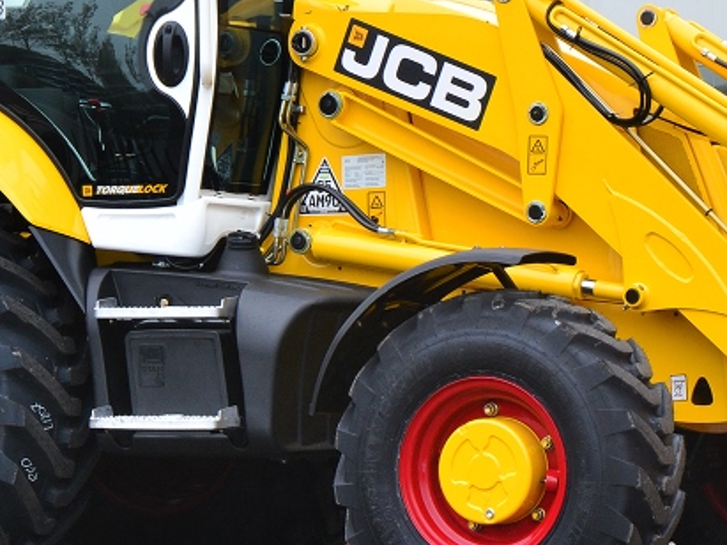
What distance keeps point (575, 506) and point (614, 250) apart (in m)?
0.99

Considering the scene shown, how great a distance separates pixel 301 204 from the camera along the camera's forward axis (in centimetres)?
852

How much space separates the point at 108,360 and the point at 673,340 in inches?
73.9

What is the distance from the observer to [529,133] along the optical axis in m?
8.02

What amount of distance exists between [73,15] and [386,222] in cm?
130

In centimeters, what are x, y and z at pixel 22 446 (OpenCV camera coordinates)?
(-110, 56, 810)

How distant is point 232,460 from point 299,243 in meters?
1.28

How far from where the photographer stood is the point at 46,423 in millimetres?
8147

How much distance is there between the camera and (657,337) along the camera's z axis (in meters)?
7.92

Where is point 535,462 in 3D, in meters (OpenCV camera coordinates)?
(0.51, 0.56, 7.40)

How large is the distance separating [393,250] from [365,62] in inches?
25.6

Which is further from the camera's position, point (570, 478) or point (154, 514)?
point (154, 514)

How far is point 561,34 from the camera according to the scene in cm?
800

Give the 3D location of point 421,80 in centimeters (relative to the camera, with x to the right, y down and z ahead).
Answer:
(19, -64, 822)

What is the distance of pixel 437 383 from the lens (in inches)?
298

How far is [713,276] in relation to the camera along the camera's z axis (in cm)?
768

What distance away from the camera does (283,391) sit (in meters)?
8.10

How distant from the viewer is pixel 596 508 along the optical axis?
7202mm

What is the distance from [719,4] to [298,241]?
25565 millimetres

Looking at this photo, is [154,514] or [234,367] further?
[154,514]
